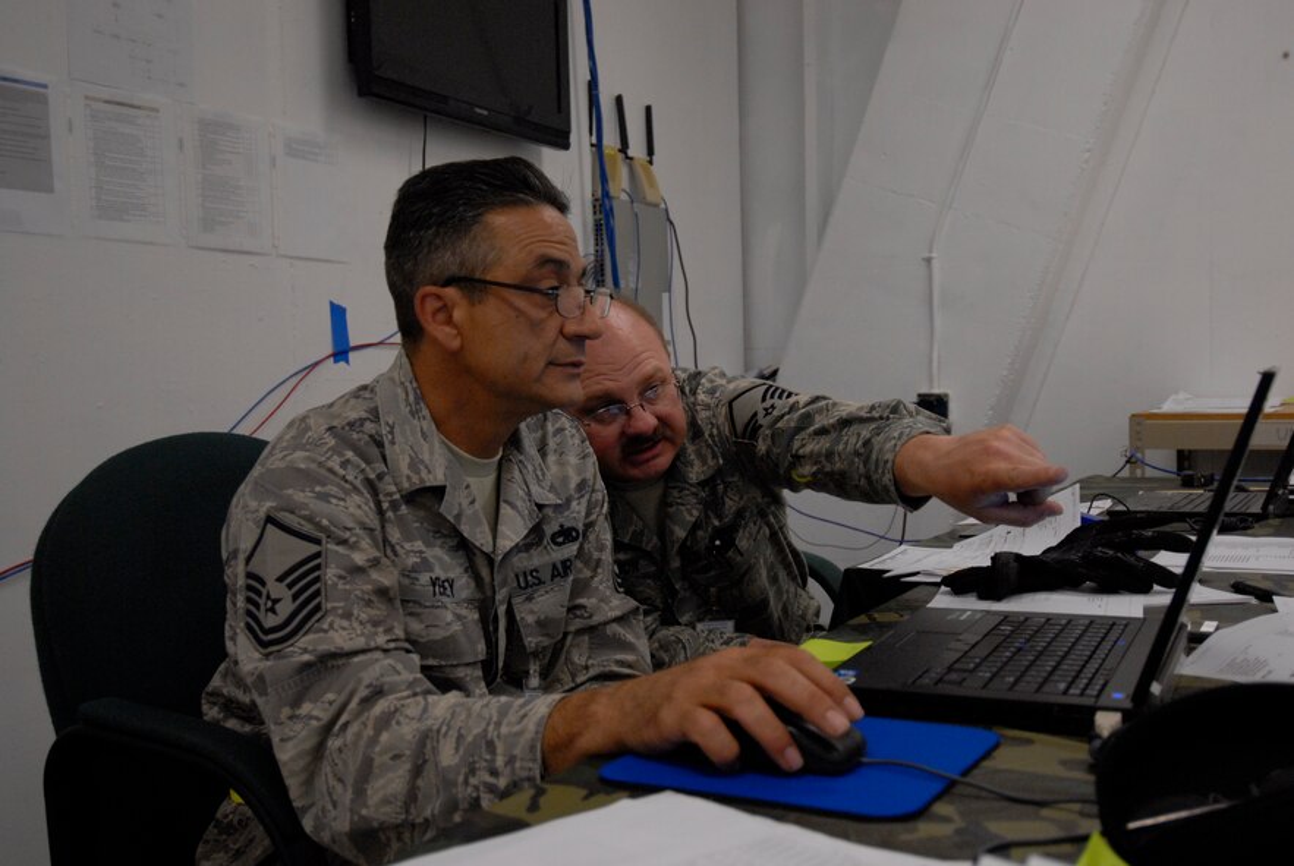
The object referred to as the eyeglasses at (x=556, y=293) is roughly 0.18 m long.
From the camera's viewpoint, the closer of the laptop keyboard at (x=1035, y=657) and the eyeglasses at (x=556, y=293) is the laptop keyboard.
